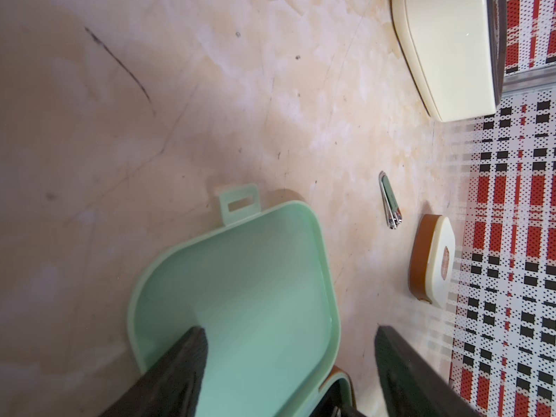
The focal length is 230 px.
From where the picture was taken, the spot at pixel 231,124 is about 109 mm away.
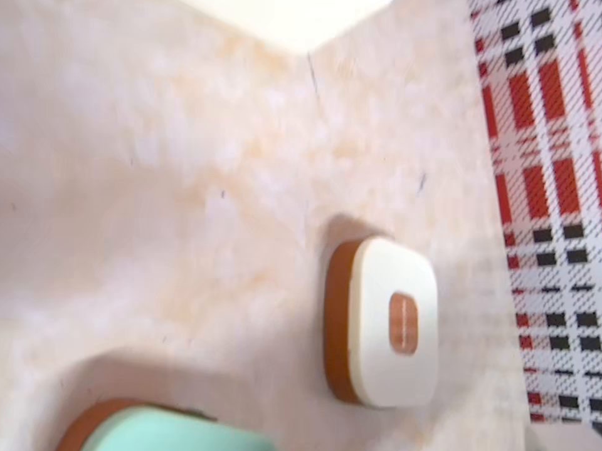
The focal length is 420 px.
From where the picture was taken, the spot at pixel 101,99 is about 179 mm away.
